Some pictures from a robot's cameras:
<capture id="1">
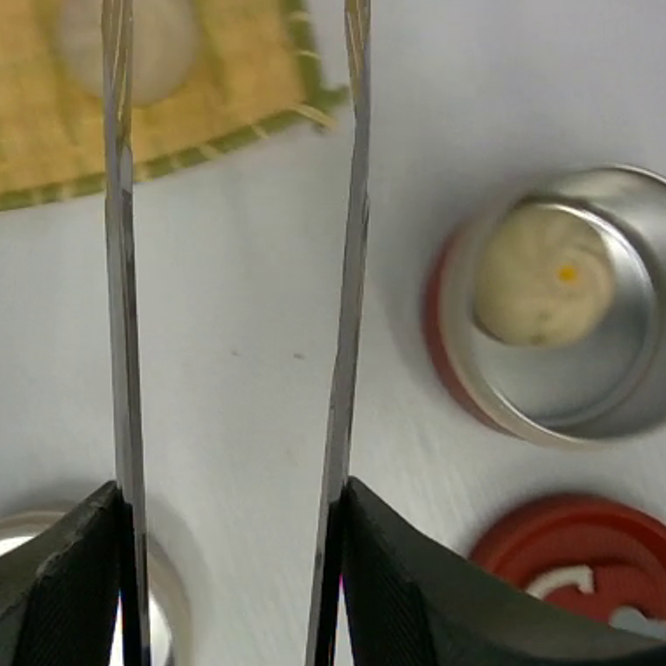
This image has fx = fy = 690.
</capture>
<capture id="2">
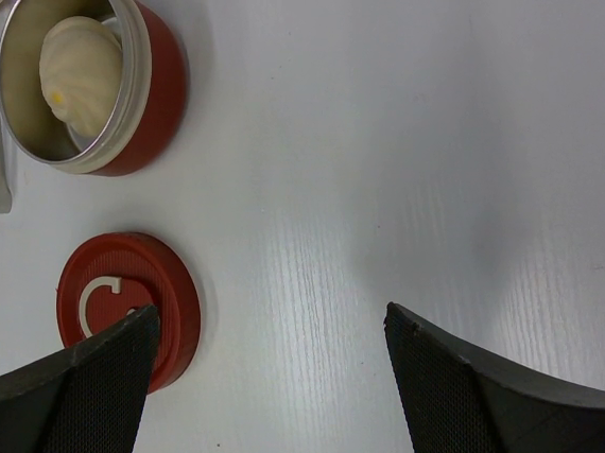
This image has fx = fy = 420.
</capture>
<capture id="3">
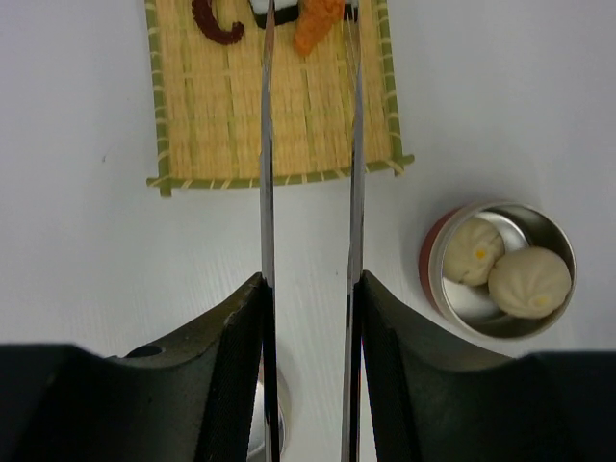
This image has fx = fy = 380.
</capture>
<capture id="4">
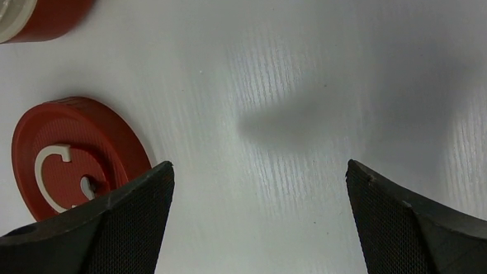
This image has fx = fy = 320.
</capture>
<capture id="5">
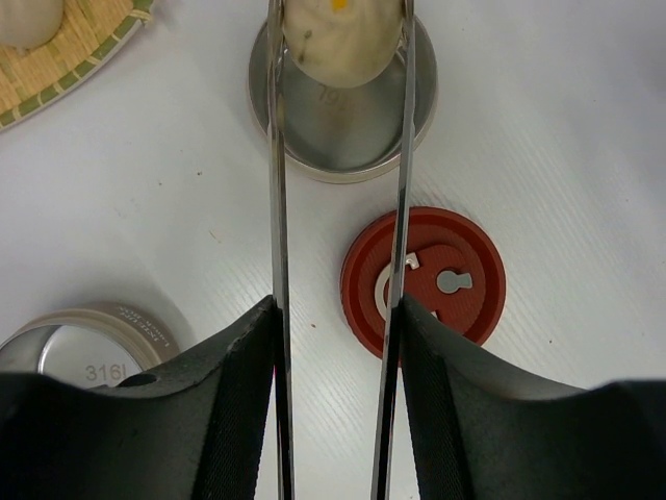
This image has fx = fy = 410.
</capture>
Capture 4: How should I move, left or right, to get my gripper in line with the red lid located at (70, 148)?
left

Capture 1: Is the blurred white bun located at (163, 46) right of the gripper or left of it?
left

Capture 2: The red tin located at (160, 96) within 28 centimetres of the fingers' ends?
yes

